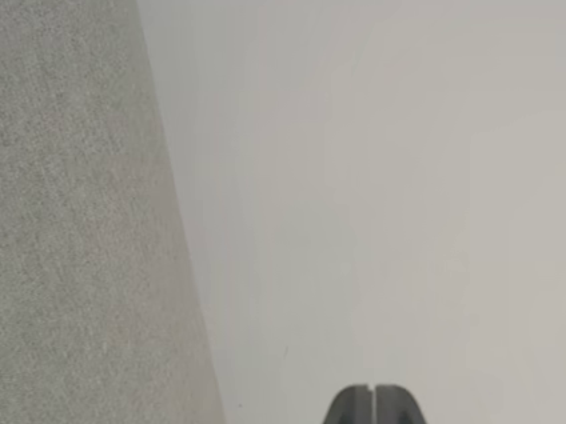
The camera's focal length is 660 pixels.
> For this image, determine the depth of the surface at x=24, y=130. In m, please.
0.254
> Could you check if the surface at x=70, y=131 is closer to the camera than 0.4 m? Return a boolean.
True
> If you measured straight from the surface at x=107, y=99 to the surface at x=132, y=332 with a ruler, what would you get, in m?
0.109
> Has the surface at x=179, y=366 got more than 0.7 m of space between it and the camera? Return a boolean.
False
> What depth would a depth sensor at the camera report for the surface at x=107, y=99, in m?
0.325
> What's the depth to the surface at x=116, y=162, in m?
0.329
